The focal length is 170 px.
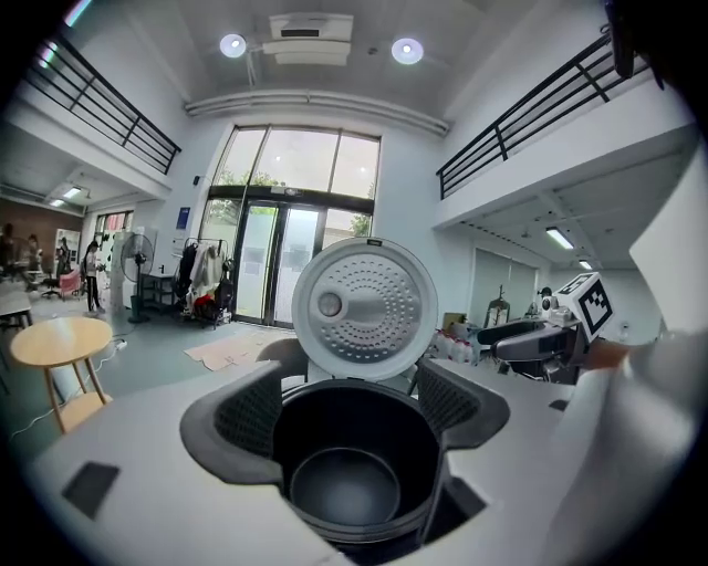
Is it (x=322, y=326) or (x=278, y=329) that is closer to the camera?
(x=322, y=326)

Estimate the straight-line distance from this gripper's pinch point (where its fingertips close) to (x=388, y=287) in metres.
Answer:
0.214

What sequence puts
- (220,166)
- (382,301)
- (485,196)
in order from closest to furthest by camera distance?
(382,301) → (485,196) → (220,166)

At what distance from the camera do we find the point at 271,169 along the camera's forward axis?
3.438m

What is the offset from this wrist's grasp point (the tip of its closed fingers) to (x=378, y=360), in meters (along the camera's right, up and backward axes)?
(0.039, -0.099, -0.192)

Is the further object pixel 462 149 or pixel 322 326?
pixel 462 149

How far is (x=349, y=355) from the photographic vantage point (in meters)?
0.307

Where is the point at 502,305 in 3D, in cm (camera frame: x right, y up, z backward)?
(392.1, -64.7, -358.1)

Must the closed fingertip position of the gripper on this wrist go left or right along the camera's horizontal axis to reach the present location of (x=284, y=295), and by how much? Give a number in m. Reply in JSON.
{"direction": "left", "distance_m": 1.529}

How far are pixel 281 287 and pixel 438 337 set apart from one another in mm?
3411

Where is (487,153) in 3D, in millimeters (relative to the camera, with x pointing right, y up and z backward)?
(2308, 2231, -2035)

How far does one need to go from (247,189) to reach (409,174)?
3898mm

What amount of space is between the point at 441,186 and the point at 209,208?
5.777m

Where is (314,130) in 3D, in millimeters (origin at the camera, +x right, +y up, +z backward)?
(-1052, 4017, -3546)

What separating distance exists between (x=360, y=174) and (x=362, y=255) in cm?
425.7

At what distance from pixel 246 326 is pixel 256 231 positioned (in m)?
2.129

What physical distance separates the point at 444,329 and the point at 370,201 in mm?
3510

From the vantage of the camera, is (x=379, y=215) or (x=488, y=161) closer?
(x=488, y=161)

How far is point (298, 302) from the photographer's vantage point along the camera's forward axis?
30.6 cm

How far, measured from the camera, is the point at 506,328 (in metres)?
0.217

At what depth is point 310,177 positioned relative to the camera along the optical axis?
11.646 feet

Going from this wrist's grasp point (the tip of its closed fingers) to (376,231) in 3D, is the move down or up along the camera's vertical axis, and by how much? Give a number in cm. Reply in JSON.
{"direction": "up", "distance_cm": 111.4}

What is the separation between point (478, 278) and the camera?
386.8cm

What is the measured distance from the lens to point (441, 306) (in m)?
3.684

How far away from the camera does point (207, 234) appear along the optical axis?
329.6 centimetres

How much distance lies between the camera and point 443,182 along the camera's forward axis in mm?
3458

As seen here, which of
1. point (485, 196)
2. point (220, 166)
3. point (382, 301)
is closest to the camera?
point (382, 301)
